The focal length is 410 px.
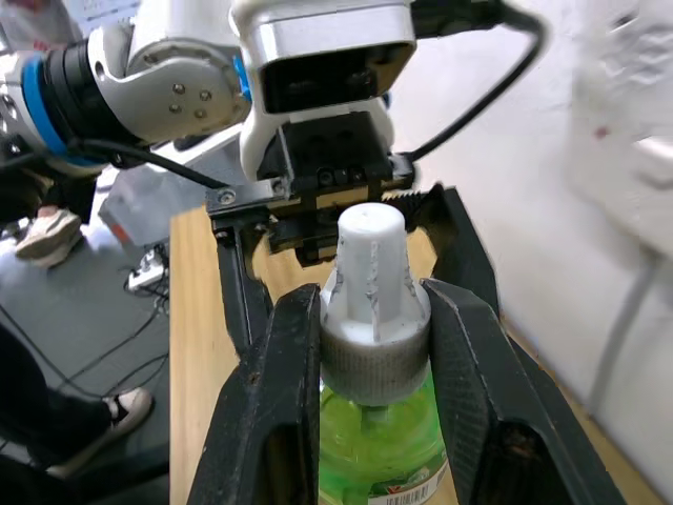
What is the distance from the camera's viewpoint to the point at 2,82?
19.7 cm

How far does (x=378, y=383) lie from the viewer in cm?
9.0

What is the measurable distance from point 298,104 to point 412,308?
7.7 centimetres

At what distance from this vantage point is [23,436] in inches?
33.33

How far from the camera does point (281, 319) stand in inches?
3.07

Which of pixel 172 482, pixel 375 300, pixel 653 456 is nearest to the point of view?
pixel 375 300

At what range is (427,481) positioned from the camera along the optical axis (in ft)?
0.40

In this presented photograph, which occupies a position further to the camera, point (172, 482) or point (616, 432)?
point (172, 482)

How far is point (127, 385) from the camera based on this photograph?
43.47 inches

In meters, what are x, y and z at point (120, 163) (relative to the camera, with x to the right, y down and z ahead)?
(-0.120, -0.050, 0.224)

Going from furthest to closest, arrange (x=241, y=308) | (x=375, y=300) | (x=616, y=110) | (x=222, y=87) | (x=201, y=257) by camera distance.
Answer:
(x=201, y=257) > (x=222, y=87) > (x=616, y=110) > (x=241, y=308) > (x=375, y=300)

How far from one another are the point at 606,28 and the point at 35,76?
0.815 ft

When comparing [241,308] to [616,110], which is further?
[616,110]

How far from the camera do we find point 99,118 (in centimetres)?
20.6

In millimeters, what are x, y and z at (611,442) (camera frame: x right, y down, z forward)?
(177, 122, 265)

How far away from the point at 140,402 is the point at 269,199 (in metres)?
1.05

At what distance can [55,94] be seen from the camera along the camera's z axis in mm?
199

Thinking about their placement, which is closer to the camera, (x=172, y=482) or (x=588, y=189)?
(x=588, y=189)

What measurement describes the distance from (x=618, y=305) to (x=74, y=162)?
0.30 m

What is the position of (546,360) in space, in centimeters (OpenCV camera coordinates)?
(15.9, 8.1, 31.3)

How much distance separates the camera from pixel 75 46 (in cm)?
20.2

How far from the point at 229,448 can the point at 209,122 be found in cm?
18.7

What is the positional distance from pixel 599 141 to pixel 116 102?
0.718 feet
